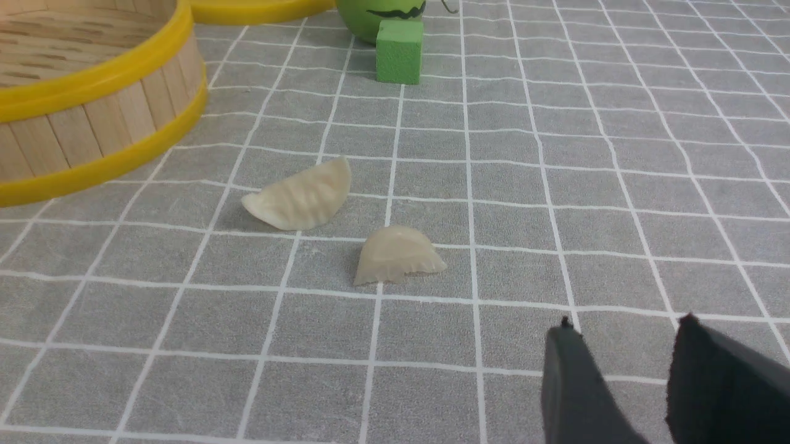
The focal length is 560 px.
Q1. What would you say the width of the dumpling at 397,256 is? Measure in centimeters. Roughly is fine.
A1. 4

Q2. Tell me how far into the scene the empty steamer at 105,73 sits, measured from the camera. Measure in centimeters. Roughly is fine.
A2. 31

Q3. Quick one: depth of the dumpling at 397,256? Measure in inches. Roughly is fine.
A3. 12

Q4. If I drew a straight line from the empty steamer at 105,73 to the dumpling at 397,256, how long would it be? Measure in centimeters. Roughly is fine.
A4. 19

